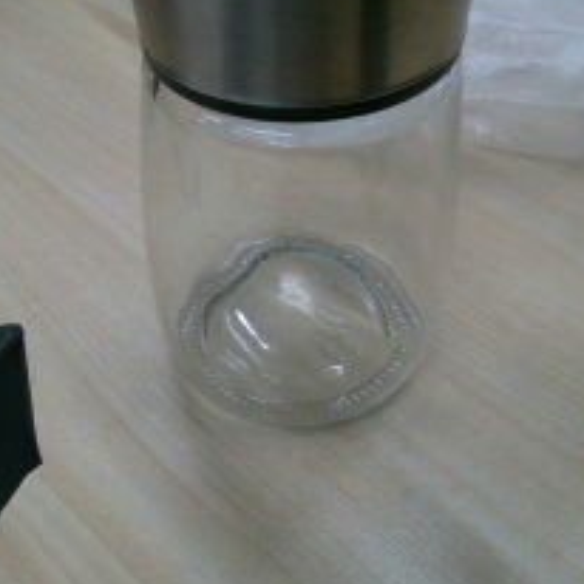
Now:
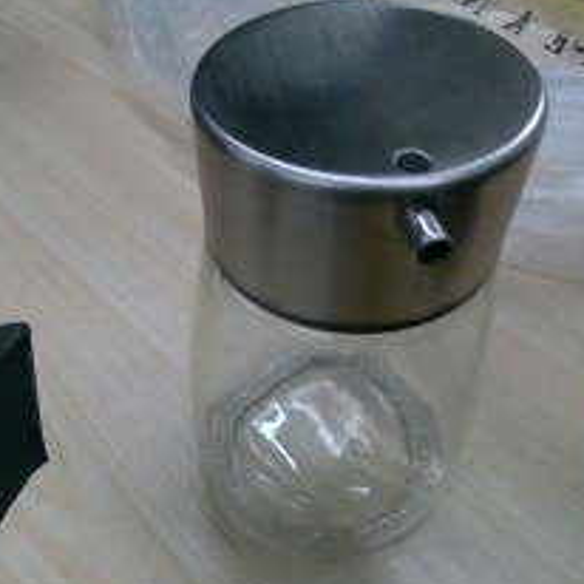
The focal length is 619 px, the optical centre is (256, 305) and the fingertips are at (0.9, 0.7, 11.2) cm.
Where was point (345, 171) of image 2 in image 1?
out of view
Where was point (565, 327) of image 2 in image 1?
[551, 206]
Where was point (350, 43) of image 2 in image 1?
out of view
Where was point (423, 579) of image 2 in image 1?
[400, 450]
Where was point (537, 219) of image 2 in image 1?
[518, 90]
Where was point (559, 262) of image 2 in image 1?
[545, 142]
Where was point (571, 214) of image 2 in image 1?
[555, 84]
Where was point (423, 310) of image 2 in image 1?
[377, 85]
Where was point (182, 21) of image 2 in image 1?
out of view
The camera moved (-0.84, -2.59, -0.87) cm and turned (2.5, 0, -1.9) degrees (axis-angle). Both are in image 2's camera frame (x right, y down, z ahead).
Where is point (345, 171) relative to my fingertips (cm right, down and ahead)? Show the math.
In image 1: out of view, so can't triangulate
Depth by eye ≈ 7.7 cm
Right of the camera = (x - centre x) × depth / focal length = (345 - 256) × 7.7 / 619 = 1.1 cm
Down from the camera = (y - centre y) × depth / focal length = (171 - 305) × 7.7 / 619 = -1.7 cm
Offset = (right, down, depth) - fingertips = (1.1, -1.7, 7.7) - (0.9, 0.7, 11.2) = (0.2, -2.4, -3.5) cm
Would the fingertips close on that exact spot? no
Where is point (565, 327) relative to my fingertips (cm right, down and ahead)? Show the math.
In image 1: (551, 206)
Lens distortion: small
Without the rotation = (551, 206) rotated by (-2.5, 0, 1.9) degrees = (552, 243)
Disparity in y = 243 - 327 = -84 px
Pixels from centre = 243 - 305 = -62 px
Depth = (focal length × move down - pixels from centre × move ahead) / disparity = (619 × (-2.59) - (-62) × (-0.87)) / (-84) = (-1603.21 - 53.94) / (-84) = -1657.15 / (-84) = 19.7 cm
Right of the camera = (x - centre x) × depth / focal length = (565 - 256) × 19.7 / 619 = 9.8 cm
Down from the camera = (y - centre y) × depth / focal length = (327 - 305) × 19.7 / 619 = 0.7 cm
Offset = (right, down, depth) - fingertips = (9.8, 0.7, 19.7) - (0.9, 0.7, 11.2) = (8.9, 0.0, 8.5) cm
Would the fingertips close on that exact spot? no
